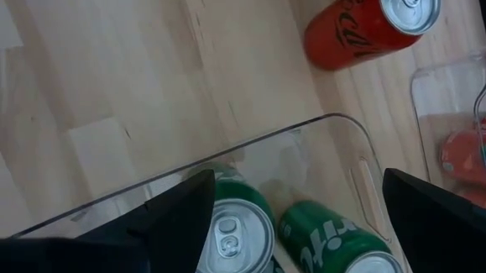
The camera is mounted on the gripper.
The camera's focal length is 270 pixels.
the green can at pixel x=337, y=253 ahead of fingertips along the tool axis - 0.06 m.
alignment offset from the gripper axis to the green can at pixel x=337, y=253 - 0.04 m right and 0.09 m down.
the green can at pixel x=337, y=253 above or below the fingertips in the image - Below.
